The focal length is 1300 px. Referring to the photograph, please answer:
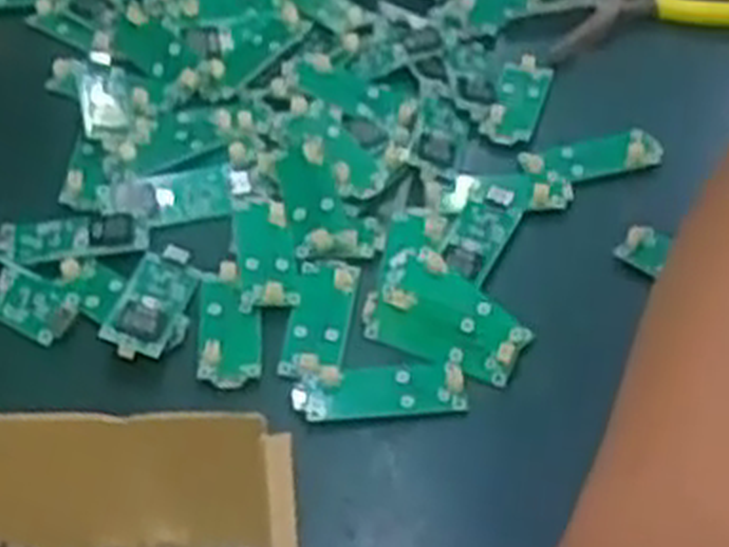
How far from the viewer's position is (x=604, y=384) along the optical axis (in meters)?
0.403

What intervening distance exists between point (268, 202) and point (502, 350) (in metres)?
0.103

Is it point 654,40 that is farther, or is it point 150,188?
point 654,40

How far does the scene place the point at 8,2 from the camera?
0.539 meters

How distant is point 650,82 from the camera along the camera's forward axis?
50.9 cm

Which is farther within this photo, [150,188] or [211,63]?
[211,63]

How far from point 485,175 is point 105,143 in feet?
0.442

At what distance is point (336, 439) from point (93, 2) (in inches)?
9.34

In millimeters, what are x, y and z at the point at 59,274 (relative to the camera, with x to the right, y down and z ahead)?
(-99, 1, 424)

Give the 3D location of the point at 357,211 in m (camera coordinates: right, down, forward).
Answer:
(-0.002, -0.021, 0.446)

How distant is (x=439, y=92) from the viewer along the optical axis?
1.615 feet

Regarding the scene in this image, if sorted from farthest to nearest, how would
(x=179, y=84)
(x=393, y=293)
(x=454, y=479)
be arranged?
1. (x=179, y=84)
2. (x=393, y=293)
3. (x=454, y=479)

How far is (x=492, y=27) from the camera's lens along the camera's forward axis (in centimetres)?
52.8

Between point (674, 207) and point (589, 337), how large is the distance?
0.253 ft

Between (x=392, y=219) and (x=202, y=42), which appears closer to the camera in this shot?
(x=392, y=219)

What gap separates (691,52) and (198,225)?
219mm

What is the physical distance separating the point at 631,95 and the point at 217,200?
0.167m

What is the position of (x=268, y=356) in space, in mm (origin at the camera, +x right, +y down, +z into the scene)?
(-30, 26, 401)

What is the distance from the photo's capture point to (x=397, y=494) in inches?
14.52

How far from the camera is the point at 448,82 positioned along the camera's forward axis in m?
0.499

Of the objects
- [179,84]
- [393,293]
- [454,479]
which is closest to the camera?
[454,479]

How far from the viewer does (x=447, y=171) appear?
18.20 inches

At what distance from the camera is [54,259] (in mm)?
427
